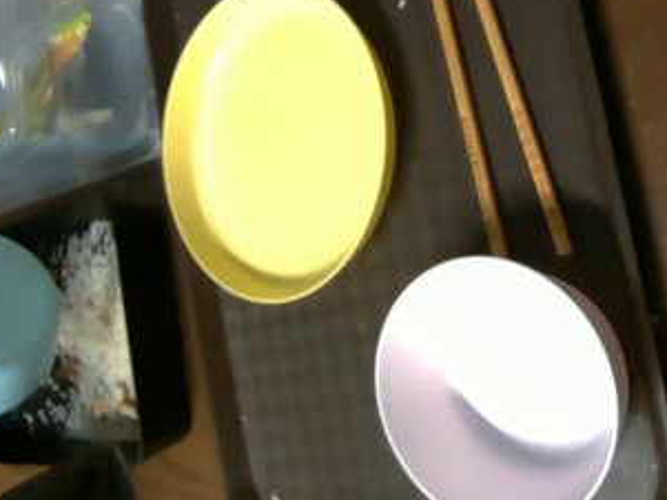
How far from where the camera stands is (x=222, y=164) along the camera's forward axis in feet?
1.568

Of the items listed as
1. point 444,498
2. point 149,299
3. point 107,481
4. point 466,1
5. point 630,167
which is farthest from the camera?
point 149,299

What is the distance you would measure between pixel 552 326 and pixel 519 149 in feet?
0.280

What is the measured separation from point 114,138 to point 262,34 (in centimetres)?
13.9

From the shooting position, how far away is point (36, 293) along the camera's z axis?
467 millimetres

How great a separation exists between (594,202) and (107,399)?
1.377 ft

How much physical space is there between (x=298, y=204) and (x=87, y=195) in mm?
224

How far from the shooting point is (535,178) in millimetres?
325

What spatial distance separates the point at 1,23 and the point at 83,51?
0.054 meters

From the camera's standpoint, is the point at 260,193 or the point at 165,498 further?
the point at 165,498

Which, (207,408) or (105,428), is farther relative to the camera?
(105,428)

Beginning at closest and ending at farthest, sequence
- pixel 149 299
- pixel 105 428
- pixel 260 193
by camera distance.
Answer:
pixel 260 193 < pixel 149 299 < pixel 105 428

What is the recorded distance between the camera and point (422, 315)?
1.099 ft

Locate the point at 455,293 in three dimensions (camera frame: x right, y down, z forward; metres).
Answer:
(0.056, 0.020, 0.325)

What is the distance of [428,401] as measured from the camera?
34.9 centimetres

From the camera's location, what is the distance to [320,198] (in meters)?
0.422

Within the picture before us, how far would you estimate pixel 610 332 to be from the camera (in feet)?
0.910

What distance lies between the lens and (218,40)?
0.459 meters

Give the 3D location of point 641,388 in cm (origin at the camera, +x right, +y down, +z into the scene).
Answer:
(13.4, 6.0, 29.6)

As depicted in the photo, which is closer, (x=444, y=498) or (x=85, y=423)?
(x=444, y=498)

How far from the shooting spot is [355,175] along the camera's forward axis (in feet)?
1.322

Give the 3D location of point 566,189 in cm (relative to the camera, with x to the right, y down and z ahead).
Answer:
(10.7, -2.8, 31.8)

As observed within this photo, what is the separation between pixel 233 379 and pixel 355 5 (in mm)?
248
